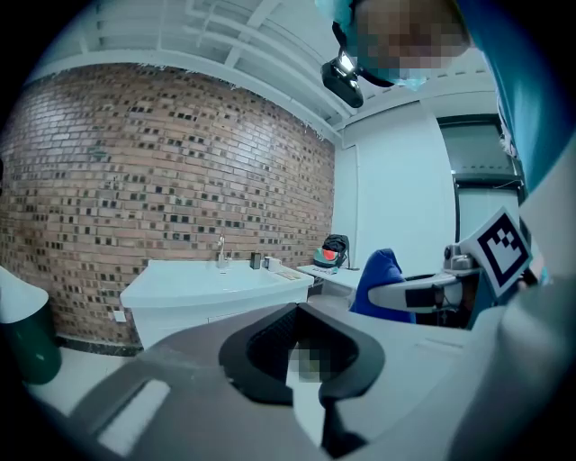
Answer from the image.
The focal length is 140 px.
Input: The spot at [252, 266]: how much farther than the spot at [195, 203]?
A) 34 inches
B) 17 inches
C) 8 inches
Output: C)
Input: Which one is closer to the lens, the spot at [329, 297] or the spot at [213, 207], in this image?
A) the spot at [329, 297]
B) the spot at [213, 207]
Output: B)
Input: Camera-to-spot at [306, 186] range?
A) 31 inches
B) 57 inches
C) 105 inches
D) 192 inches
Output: B)
